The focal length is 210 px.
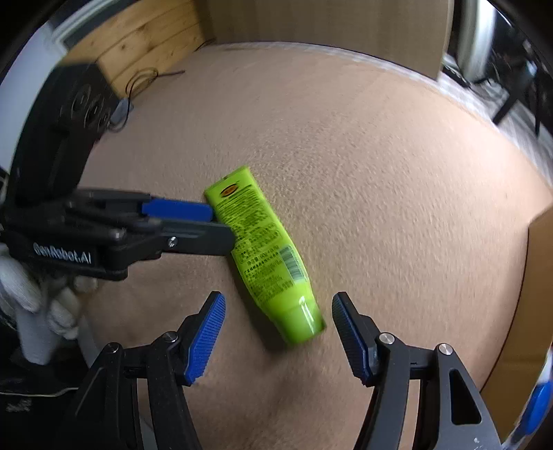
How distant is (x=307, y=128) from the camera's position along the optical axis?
20.8 cm

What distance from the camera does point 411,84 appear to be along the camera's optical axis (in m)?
0.212

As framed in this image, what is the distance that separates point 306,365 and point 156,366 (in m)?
0.112

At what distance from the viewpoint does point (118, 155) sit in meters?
0.293

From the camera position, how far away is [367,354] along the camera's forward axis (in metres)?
0.068

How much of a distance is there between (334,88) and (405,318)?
0.279 meters

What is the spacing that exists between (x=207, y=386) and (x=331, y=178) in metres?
0.212

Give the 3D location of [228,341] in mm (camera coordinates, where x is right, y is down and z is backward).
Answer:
(-39, 80, -153)

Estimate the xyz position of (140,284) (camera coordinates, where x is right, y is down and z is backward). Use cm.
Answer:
(-14.6, 4.7, -19.1)

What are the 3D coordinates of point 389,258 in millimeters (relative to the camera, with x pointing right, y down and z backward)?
(86, 14, -148)

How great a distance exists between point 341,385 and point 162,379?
5.01 inches

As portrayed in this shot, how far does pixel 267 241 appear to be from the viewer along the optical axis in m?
0.149

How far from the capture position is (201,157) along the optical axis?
227 mm

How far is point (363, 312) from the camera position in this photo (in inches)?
5.53

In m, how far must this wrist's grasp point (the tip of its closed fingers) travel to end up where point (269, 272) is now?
0.020

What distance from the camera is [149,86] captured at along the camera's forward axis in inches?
15.36

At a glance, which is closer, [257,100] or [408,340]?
[408,340]

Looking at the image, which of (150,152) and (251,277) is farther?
(150,152)

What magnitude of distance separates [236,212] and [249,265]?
4.5 cm

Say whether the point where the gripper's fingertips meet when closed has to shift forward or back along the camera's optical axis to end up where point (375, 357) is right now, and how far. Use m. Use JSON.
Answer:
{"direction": "back", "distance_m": 0.062}

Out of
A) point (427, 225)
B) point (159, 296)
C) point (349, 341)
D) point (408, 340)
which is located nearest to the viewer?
point (349, 341)

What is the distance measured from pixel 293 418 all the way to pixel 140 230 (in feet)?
0.550

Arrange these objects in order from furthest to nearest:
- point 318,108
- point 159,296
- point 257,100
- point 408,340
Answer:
point 257,100 → point 318,108 → point 159,296 → point 408,340

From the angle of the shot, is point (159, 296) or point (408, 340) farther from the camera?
point (159, 296)

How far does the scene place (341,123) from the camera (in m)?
0.202

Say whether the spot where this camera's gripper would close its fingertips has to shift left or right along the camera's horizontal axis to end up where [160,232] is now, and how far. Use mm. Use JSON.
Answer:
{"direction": "left", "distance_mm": 65}

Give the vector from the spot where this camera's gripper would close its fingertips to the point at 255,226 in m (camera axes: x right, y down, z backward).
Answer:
(-0.017, -0.047, -0.026)
